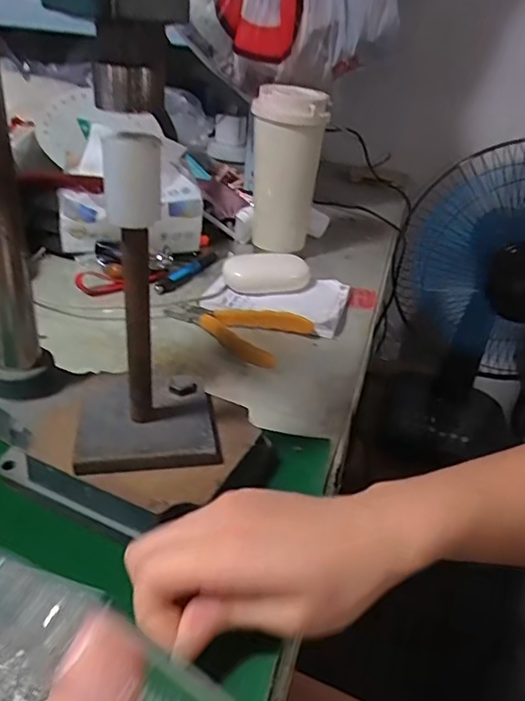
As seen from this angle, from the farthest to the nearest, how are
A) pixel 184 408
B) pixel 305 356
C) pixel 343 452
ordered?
pixel 305 356, pixel 343 452, pixel 184 408

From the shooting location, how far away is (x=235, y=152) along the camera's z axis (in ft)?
3.08

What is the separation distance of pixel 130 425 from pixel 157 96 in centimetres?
18.5

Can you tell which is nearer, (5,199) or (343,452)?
(5,199)

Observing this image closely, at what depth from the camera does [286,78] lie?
2.279ft

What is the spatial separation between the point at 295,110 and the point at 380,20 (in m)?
0.20

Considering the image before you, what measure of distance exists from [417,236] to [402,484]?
0.53 metres

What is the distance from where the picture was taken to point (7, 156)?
304mm

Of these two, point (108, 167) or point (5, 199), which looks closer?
point (108, 167)

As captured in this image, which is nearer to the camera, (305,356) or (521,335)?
(305,356)

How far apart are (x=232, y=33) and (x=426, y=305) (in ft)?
1.39

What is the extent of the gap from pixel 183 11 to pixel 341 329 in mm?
347

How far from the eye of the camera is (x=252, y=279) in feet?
1.91

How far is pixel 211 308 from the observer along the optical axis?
550mm

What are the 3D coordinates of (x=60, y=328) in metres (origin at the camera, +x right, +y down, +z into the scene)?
(-0.187, -0.020, 0.507)

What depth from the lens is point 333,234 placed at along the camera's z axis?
768 millimetres

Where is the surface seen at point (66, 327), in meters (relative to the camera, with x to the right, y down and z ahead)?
(-0.182, -0.021, 0.508)

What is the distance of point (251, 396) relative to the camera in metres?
0.43

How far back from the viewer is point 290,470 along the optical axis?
0.37 m

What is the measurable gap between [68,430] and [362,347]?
287 millimetres

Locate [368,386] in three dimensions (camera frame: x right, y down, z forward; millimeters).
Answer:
(200, 69, 1032)

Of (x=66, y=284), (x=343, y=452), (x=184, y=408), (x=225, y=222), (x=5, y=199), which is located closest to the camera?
(x=5, y=199)

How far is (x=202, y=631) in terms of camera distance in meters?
0.24
